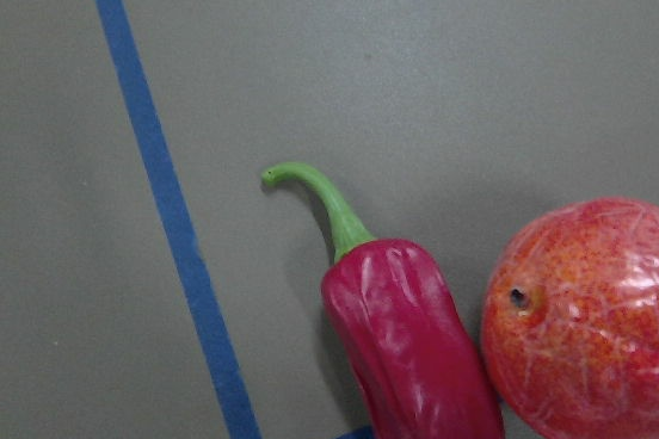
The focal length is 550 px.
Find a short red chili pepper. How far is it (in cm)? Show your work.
Pixel: (427, 393)
Edge pixels: (347, 351), (455, 307)
Apparent size = √((455 - 347)² + (351 - 307)²) = 117 px
True size ≈ 3.7 cm
Distance = focal length × true size / apparent size = 550 × 3.7 / 117 = 17.4 cm
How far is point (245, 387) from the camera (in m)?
0.194
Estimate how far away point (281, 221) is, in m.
0.208
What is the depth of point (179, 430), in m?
0.190
